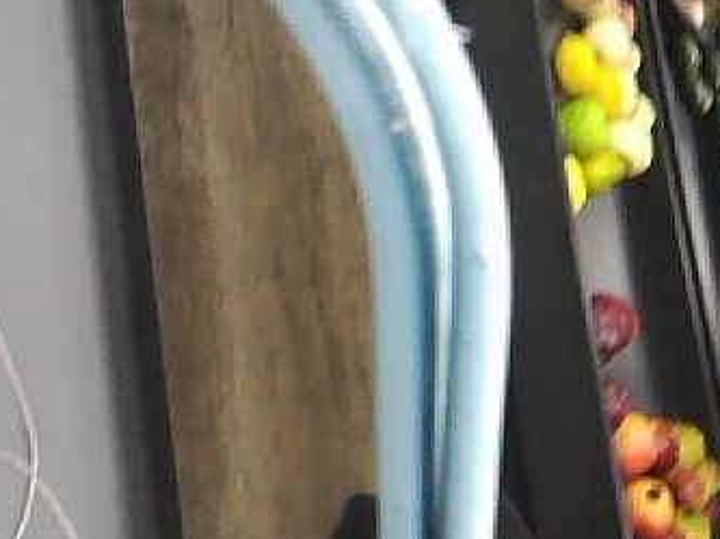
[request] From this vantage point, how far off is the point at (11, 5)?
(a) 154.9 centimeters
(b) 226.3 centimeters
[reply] a
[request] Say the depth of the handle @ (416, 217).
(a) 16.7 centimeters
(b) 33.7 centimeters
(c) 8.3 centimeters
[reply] c
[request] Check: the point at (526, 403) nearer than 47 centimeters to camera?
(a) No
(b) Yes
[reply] a
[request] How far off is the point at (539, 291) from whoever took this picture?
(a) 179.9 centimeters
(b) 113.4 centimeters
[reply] b
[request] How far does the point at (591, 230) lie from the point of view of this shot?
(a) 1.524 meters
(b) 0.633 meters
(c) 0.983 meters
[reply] a
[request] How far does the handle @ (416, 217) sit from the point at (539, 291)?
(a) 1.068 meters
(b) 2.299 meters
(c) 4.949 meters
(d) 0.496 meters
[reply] a
